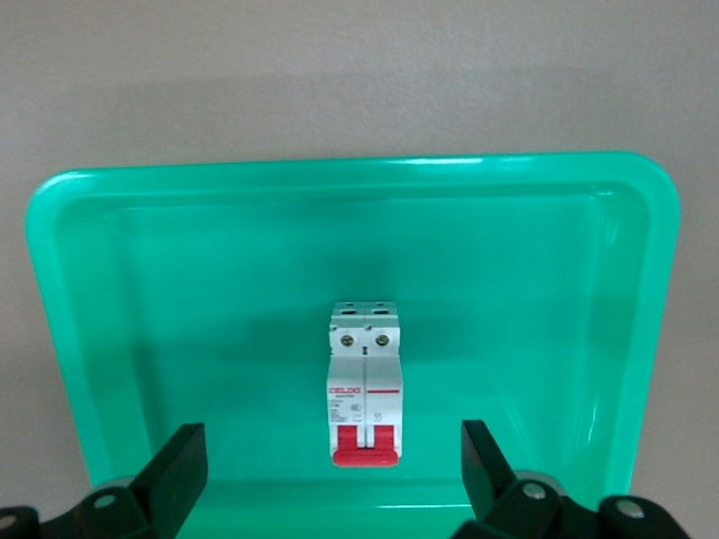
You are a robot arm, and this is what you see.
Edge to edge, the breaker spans 35 mm.
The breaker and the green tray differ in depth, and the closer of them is the breaker.
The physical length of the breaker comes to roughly 86 mm.
